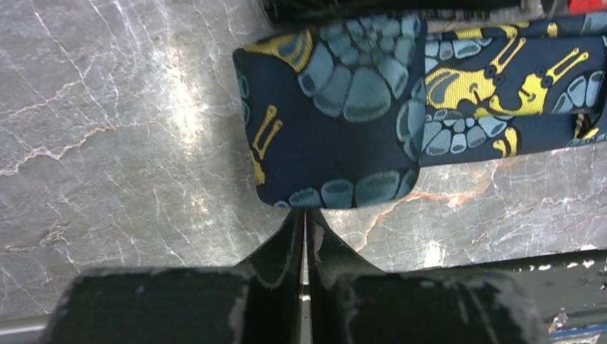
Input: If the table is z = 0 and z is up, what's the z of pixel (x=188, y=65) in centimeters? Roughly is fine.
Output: It's 0 centimetres up.
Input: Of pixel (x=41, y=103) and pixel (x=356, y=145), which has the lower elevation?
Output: It's pixel (x=41, y=103).
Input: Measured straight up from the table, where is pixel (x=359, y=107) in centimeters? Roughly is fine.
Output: It's 5 centimetres up.
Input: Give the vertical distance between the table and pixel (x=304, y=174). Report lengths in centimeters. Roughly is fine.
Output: Its height is 5 centimetres.
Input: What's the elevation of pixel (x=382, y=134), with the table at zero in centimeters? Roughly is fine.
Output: Its height is 6 centimetres.
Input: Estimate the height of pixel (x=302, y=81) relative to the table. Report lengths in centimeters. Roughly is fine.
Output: Its height is 5 centimetres.
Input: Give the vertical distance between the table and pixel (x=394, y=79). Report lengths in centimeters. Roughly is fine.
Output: Its height is 5 centimetres.
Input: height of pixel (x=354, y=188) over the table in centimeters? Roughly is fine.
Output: It's 6 centimetres up.
